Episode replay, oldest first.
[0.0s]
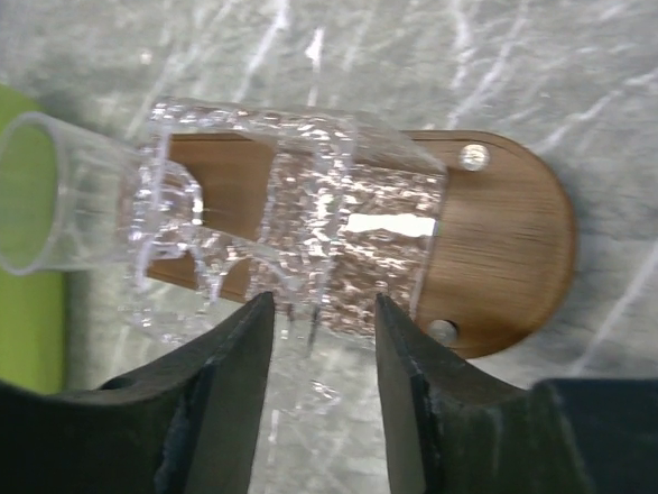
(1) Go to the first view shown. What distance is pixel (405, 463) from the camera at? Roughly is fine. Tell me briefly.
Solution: Looks like 3 in.
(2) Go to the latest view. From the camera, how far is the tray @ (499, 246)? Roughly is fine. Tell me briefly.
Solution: Estimated at 7 in.
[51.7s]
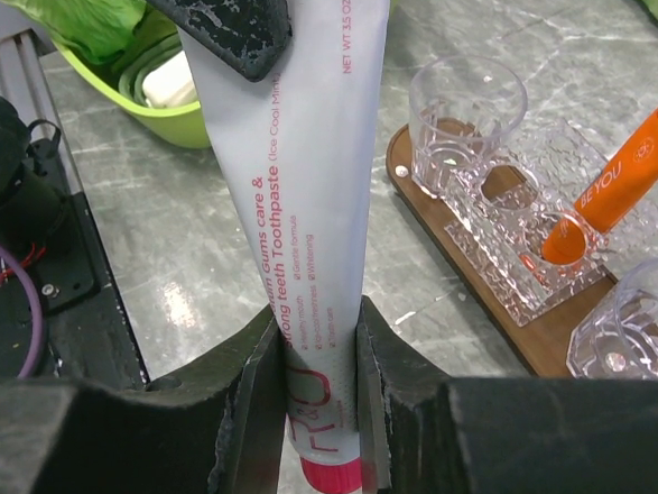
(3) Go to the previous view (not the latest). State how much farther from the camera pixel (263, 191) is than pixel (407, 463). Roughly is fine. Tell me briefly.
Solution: 7 in.
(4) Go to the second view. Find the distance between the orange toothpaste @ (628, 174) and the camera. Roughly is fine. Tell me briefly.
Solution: Its depth is about 9 in.
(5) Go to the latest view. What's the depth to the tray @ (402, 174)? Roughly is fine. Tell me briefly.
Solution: Looks like 16 in.
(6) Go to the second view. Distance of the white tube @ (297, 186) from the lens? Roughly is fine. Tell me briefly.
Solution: Roughly 4 in.
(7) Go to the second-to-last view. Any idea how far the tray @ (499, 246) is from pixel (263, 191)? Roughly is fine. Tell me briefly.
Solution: Somewhere around 5 in.
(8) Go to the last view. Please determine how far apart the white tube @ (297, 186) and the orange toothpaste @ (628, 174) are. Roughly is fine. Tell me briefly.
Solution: Best guess: 9 in.
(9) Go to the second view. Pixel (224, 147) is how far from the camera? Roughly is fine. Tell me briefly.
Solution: 4 in.
